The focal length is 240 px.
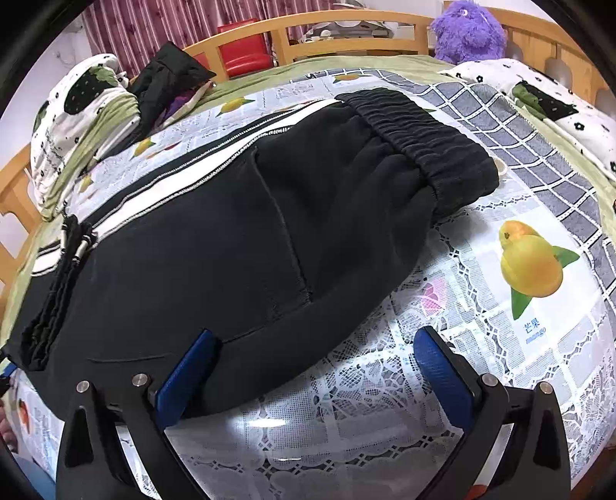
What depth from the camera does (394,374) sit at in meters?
0.09

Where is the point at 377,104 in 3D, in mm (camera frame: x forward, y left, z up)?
(140, -46, 114)

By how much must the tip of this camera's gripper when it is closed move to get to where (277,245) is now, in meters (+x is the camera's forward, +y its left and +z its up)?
(0.006, 0.022, 0.045)

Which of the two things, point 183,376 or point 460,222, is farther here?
point 460,222

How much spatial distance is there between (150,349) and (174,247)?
7.5 cm

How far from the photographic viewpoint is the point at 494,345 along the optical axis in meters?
0.08

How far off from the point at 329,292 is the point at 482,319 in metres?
0.08

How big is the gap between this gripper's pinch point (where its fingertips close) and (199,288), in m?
0.07

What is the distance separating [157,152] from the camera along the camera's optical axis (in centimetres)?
33.1

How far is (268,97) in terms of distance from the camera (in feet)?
1.24

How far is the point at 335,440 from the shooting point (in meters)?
0.08

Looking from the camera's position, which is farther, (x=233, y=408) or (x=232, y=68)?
(x=232, y=68)

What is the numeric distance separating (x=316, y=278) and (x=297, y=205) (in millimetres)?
50

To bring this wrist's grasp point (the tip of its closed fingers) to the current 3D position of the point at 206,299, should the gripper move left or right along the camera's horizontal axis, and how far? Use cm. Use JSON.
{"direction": "left", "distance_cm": 6.2}

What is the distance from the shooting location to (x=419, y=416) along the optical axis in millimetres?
77

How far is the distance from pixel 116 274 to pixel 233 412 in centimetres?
15.6

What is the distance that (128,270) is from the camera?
0.493 feet

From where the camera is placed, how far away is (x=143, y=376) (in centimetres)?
6.2

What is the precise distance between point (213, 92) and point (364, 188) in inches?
34.31

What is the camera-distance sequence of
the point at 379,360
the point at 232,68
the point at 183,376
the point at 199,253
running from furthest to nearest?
1. the point at 232,68
2. the point at 199,253
3. the point at 379,360
4. the point at 183,376

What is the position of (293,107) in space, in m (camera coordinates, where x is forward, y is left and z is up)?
(0.321, 0.031, 0.245)

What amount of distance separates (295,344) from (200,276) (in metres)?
0.08

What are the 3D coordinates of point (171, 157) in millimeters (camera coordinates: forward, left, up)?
(300, 224, 165)

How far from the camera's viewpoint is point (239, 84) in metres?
0.62

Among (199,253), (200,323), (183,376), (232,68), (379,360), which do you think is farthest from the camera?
(232,68)

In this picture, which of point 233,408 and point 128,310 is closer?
point 233,408

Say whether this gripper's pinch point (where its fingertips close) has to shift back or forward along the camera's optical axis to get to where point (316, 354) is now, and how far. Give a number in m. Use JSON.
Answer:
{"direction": "back", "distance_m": 0.032}
